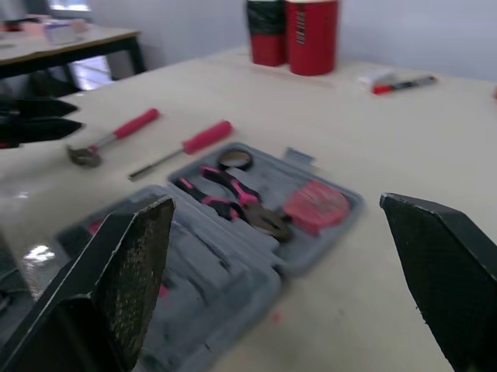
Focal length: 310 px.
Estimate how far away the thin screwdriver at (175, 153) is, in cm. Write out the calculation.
True span ≈ 16.3 cm
Endpoints: (128, 178), (231, 125)
Span in pixels = √((231 − 128)² + (178 − 125)²) = 116 px
Distance = focal length × true span / span in pixels = 310 × 16.3 / 116 = 43.6 cm
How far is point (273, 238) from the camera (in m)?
0.271
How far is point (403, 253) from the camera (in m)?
0.090
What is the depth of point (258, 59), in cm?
74.1
